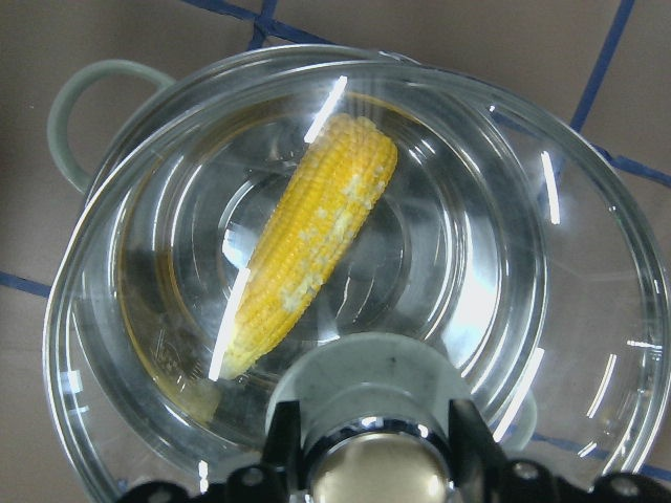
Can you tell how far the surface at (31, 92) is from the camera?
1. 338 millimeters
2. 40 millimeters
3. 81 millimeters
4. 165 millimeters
1
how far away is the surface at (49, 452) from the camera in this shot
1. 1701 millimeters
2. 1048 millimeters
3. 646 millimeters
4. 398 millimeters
4
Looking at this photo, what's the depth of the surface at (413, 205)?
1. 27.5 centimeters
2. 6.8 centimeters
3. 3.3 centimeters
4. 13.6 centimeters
1
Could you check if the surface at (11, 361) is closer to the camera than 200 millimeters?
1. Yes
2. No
2
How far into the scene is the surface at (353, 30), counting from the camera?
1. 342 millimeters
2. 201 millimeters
1
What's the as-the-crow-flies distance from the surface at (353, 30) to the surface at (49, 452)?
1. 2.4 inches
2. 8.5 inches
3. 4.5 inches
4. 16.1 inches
4
